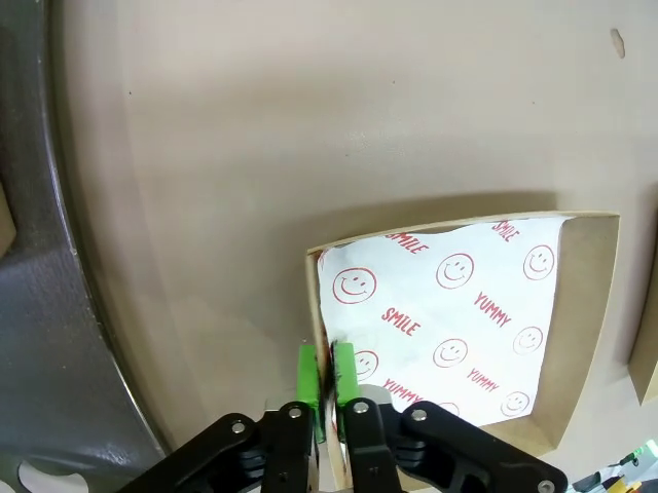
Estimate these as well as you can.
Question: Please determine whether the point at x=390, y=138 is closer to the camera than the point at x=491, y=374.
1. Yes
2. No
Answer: 1

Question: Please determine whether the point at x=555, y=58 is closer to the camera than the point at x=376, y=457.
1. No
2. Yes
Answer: 1

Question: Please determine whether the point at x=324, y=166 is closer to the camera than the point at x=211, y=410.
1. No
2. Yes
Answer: 2

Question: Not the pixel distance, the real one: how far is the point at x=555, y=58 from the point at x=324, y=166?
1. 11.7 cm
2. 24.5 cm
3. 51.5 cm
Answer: 1

